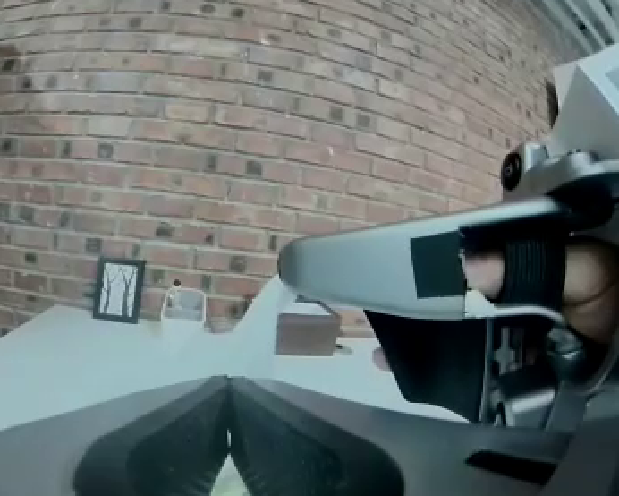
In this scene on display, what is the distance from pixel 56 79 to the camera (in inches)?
15.87

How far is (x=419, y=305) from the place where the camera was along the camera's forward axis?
0.284 feet

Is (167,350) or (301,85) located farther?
(301,85)

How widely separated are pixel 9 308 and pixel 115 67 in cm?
70.3

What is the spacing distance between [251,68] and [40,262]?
0.73 meters

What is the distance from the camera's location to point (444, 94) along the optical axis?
0.81 m

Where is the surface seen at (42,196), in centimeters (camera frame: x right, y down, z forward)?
(-62.3, -13.0, 43.0)

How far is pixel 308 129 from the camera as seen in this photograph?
25.88 inches

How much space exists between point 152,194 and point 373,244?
0.59m

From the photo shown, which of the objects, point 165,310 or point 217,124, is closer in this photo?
point 165,310

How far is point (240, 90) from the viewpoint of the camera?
0.58 meters

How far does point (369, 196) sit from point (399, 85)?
1.154 feet

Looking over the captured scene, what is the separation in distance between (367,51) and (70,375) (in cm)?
102.5

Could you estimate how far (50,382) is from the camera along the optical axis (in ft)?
0.83

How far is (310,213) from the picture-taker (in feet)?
2.25

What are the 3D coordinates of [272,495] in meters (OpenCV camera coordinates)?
(-0.007, 0.084, 0.074)

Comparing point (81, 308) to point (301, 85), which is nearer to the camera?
point (81, 308)

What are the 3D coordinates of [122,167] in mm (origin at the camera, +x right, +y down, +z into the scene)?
(-418, -192, 503)

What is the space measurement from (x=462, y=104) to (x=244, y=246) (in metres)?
0.85

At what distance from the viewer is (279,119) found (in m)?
0.63

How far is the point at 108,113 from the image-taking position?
472 millimetres
